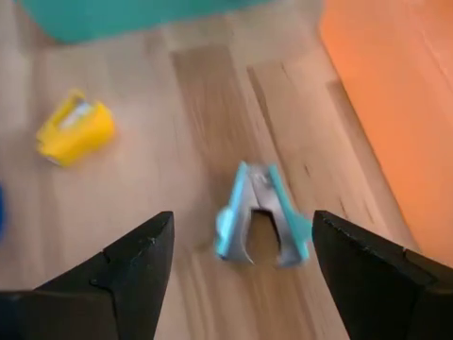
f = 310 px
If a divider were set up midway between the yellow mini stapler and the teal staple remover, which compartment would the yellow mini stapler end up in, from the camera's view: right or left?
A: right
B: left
B
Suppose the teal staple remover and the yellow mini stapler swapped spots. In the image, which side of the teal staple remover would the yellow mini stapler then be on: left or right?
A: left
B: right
B
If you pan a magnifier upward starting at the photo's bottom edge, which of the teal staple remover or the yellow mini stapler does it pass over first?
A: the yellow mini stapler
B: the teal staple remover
B
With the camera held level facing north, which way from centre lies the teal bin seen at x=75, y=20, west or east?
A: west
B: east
A
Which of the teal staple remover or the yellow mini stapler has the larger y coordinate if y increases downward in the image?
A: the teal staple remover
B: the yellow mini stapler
A
